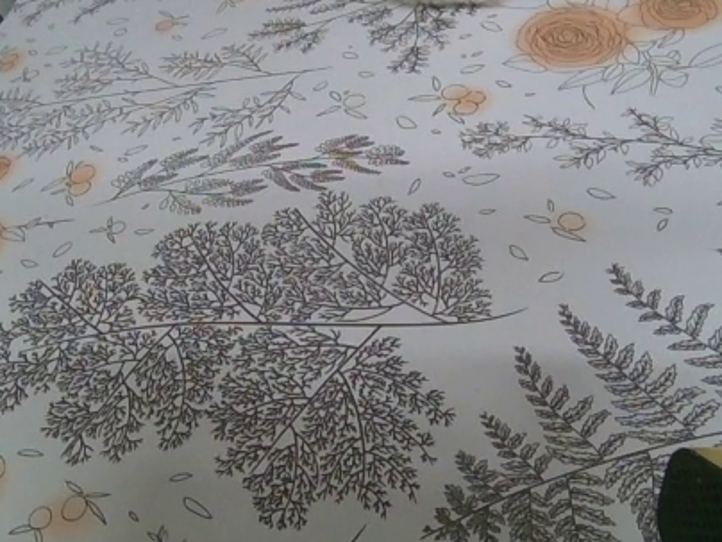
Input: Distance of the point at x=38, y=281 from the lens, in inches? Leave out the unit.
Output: 8.9
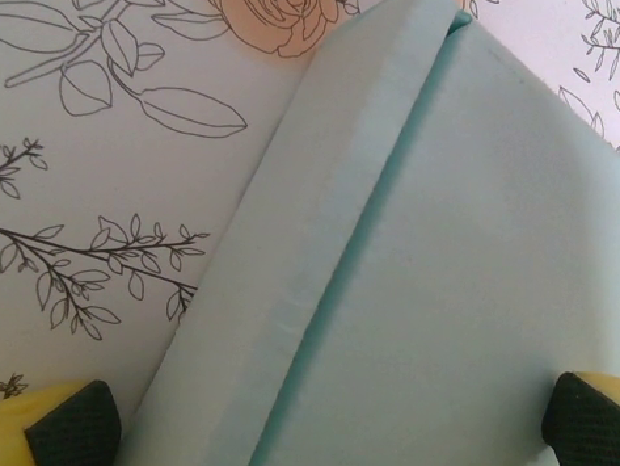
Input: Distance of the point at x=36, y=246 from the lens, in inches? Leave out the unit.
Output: 3.5
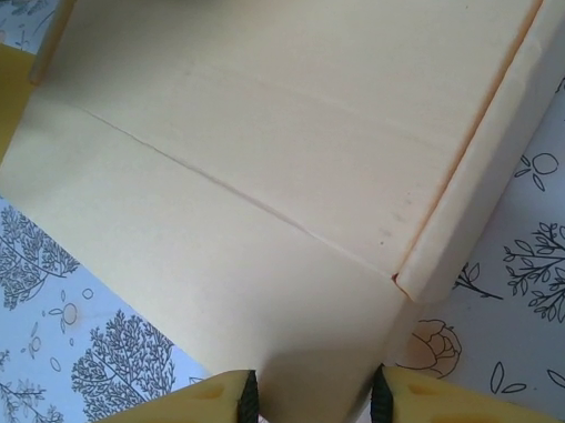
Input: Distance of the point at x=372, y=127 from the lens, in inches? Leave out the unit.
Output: 3.6
